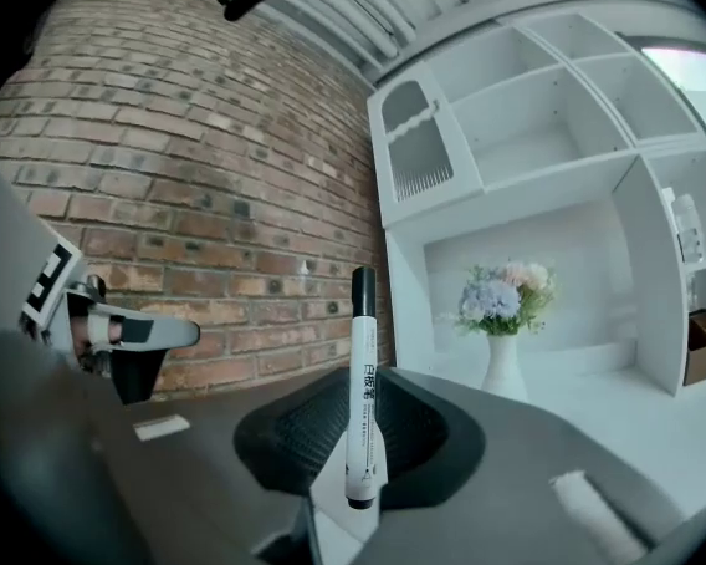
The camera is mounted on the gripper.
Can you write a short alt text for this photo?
A gripper holds a whiteboard marker upright in front of a brick wall and a shelving unit with a vase of flowers.
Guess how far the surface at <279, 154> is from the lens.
465 mm.
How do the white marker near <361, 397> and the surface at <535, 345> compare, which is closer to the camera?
The white marker near <361, 397>.
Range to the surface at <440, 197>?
413 mm.
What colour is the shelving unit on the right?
The shelving unit is white.
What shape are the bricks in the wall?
Rectangular
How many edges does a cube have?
A cube has 12 edges.
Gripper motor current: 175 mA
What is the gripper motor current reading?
175 mA
